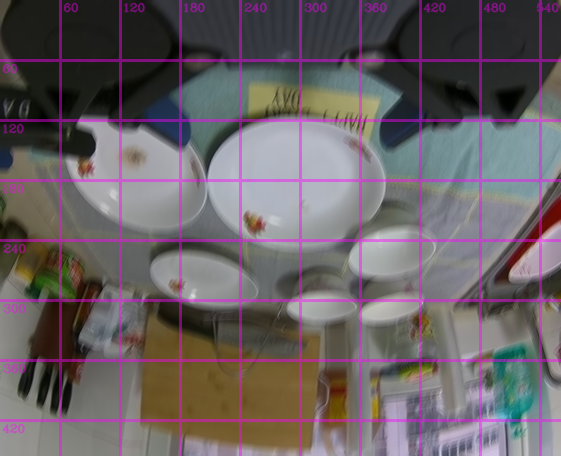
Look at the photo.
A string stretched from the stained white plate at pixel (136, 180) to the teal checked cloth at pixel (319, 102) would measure 23 cm.
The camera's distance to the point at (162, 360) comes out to 51 cm.
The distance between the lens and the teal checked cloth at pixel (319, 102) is 25 cm.
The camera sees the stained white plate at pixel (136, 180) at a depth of 32 cm.
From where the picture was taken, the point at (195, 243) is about 42 cm away.
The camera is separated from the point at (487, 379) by 55 cm.
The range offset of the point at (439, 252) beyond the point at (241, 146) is 14 cm.
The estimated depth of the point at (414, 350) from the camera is 49 cm.
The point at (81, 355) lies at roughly 47 cm from the camera.
